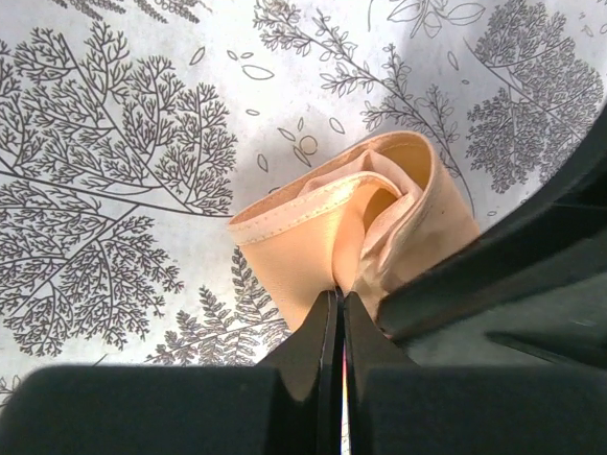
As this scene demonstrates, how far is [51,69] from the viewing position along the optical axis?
0.14 m

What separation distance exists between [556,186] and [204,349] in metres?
0.14

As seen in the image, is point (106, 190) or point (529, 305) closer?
point (529, 305)

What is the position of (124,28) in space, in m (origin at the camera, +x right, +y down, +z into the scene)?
(-0.056, -0.062, 0.148)

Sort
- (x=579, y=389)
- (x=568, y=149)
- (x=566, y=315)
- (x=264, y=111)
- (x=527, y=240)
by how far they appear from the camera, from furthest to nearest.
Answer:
(x=568, y=149), (x=264, y=111), (x=527, y=240), (x=566, y=315), (x=579, y=389)

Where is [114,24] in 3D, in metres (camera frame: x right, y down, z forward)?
(-0.058, -0.063, 0.147)

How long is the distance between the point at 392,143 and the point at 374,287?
0.05m

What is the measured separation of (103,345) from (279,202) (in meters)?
0.08

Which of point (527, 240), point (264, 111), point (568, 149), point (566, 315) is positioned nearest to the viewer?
point (566, 315)

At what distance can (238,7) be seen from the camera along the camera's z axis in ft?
0.52

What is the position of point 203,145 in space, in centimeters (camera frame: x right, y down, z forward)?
(-3.5, -2.9, 16.2)

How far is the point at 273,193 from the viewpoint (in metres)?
0.16

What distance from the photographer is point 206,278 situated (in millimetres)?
171

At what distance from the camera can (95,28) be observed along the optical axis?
0.14 metres

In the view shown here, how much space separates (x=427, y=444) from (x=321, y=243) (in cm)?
11.2

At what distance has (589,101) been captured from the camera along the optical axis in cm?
22.6

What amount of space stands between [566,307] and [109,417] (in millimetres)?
121

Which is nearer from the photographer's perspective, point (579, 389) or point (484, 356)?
point (579, 389)

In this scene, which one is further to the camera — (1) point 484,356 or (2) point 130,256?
(2) point 130,256

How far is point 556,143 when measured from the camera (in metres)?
0.22

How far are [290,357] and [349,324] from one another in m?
0.03

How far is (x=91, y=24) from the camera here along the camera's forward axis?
145 mm

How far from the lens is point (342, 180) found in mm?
143
